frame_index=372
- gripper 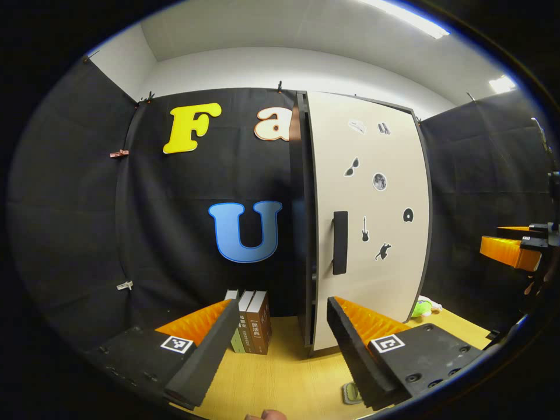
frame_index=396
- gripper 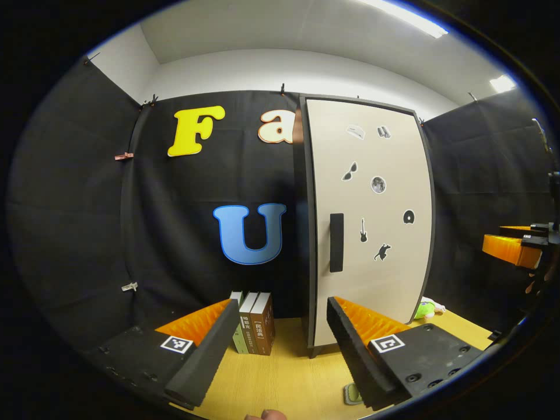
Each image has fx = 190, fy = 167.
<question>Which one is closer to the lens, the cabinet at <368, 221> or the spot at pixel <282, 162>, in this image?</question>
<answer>Of the cabinet at <368, 221> and the spot at pixel <282, 162>, the one in front from the camera's view is the cabinet at <368, 221>.</answer>
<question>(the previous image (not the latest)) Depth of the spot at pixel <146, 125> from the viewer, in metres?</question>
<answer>The picture puts the spot at pixel <146, 125> at a depth of 0.682 metres.</answer>
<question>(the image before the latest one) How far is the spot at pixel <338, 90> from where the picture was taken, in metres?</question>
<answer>From where the picture was taken, the spot at pixel <338, 90> is about 0.882 metres away.</answer>
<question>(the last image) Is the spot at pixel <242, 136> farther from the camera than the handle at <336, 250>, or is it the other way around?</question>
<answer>Of the spot at pixel <242, 136> and the handle at <336, 250>, the camera is farther from the spot at pixel <242, 136>.</answer>
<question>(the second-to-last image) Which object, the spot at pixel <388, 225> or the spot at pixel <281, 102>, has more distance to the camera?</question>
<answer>Out of the spot at pixel <388, 225> and the spot at pixel <281, 102>, the one further from the camera is the spot at pixel <281, 102>.</answer>
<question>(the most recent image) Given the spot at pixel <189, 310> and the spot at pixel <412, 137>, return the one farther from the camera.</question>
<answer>Of the pair the spot at pixel <189, 310> and the spot at pixel <412, 137>, the one farther out is the spot at pixel <189, 310>.</answer>
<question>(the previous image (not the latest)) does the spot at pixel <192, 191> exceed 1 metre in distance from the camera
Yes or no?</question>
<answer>No.</answer>
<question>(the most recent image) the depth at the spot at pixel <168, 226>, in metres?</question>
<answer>The distance between the lens and the spot at pixel <168, 226> is 0.731 metres.</answer>
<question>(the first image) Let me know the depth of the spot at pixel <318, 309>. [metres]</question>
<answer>The spot at pixel <318, 309> lies at roughly 0.389 metres from the camera.</answer>
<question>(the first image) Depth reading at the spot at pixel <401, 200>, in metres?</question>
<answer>The distance between the lens and the spot at pixel <401, 200> is 0.395 metres.</answer>
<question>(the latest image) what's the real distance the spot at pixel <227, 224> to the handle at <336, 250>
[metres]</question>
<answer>The direct distance between the spot at pixel <227, 224> and the handle at <336, 250> works out to 0.555 metres.</answer>
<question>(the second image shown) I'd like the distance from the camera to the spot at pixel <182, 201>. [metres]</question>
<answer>The depth at the spot at pixel <182, 201> is 0.771 metres.</answer>
